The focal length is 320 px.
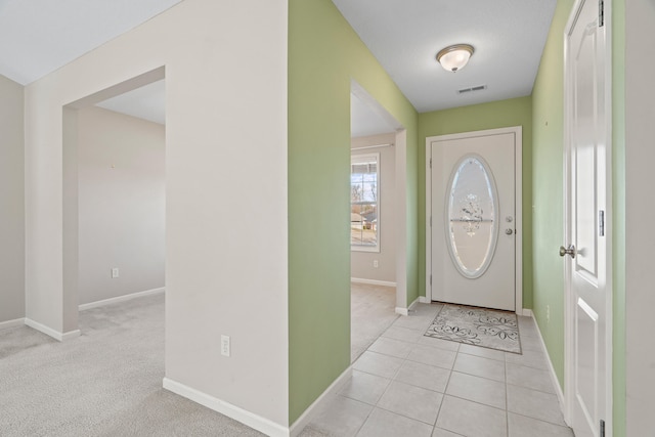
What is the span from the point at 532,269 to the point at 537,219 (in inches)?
31.1

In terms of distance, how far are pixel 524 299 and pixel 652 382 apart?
3.14 m

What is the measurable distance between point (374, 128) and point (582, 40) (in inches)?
138

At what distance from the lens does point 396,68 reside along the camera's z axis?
9.65ft

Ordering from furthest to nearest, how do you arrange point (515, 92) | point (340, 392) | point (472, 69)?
point (515, 92) → point (472, 69) → point (340, 392)

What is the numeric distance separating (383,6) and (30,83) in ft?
11.6

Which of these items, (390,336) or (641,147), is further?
(390,336)

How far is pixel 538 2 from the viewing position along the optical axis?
2.06 m

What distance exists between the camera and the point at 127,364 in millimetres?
2438

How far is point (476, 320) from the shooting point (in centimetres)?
345

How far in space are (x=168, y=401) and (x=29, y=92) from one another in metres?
3.40

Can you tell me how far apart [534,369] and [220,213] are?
2.49 metres

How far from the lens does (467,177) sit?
3.95 metres

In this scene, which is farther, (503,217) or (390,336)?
(503,217)

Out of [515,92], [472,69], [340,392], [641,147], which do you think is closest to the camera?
[641,147]

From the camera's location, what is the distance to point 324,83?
1949 millimetres

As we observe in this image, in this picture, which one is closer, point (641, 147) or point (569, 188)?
point (641, 147)

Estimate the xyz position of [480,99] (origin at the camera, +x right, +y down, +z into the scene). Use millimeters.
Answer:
(1786, -1386, 3719)

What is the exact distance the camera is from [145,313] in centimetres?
370

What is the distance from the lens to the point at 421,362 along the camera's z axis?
2484 millimetres

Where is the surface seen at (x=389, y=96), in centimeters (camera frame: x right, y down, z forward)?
(60, -119, 311)

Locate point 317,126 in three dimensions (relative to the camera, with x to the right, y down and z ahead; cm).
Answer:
(-6, -54, 188)

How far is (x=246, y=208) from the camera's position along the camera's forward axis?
175 centimetres
